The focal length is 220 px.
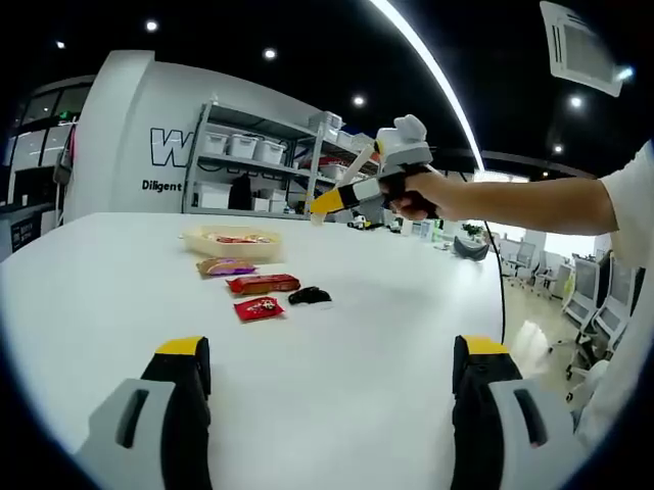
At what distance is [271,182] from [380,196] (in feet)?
9.371

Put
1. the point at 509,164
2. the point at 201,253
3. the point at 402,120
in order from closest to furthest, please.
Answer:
the point at 402,120, the point at 201,253, the point at 509,164

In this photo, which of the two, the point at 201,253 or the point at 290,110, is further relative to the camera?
the point at 290,110

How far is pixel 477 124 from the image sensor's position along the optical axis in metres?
2.906

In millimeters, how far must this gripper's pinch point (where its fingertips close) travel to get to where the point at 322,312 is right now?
102

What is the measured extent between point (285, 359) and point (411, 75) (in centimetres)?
347.4

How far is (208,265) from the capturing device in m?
0.259

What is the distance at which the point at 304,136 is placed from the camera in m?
2.672

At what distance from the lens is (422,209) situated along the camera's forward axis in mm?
293

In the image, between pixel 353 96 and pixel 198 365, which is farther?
pixel 353 96

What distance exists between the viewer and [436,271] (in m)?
0.502

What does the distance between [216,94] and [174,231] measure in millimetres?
2689

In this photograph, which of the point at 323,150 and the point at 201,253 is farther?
the point at 323,150

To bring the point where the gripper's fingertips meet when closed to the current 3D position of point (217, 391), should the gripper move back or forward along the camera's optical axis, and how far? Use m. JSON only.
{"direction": "back", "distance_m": 0.032}

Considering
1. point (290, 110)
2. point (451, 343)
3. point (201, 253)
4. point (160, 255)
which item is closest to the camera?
point (451, 343)

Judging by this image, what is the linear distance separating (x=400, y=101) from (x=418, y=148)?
12.615 ft

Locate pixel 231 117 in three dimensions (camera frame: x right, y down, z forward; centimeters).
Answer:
(-118.0, -149.9, 202.4)

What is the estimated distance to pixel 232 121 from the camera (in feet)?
7.009

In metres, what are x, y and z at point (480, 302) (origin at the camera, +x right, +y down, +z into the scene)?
(0.259, 0.100, 0.300)

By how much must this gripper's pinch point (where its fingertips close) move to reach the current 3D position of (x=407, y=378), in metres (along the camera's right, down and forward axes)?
(0.058, 0.048, 0.006)

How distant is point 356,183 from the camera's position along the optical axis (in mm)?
269

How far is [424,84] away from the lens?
2.355 meters

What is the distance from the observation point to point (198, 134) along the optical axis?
159.0 centimetres

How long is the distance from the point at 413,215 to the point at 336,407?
268mm

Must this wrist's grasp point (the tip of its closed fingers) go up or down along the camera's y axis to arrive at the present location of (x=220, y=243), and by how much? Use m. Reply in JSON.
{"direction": "up", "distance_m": 0.053}

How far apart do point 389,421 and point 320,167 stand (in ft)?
10.693

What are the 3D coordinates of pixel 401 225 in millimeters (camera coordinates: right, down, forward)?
(560, -161, 1675)
